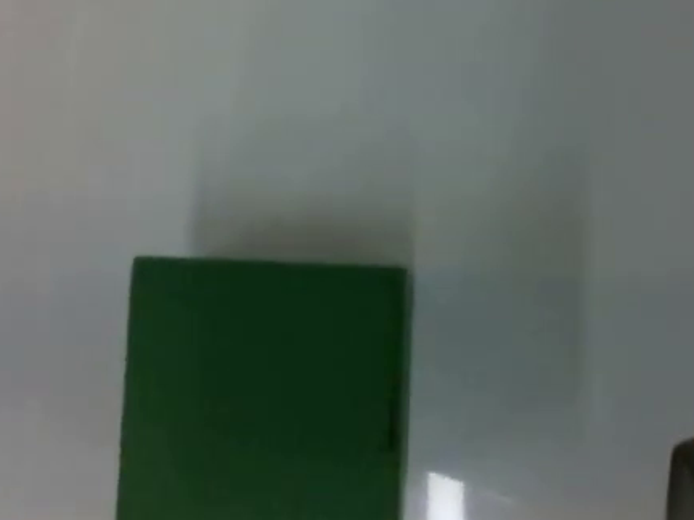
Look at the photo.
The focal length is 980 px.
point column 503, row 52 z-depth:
22.4cm
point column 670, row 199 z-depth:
21.7cm
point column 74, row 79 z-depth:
23.6cm
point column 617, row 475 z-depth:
21.5cm
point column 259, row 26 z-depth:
23.1cm
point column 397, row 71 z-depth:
22.6cm
